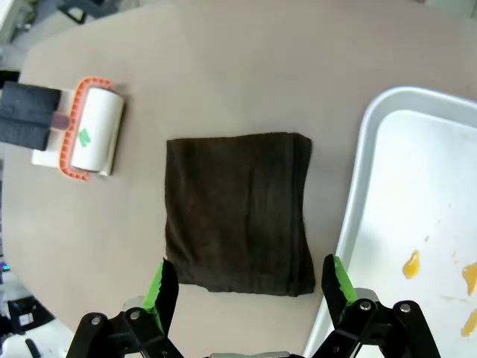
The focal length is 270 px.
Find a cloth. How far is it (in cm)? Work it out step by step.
Position in the image: (235, 212)
Edge pixels: (237, 137), (241, 293)
Apparent size = sqrt((241 - 237)^2 + (293 - 137)^2) = 156 px
Physical size: about 16.2 cm
Depth = focal length * physical size / apparent size = 270 * 16.2 / 156 = 28.0 cm
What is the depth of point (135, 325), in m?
0.080
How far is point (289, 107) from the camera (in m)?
0.261
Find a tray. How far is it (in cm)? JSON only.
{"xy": [417, 186], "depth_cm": 21.5}
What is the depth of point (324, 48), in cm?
24.6
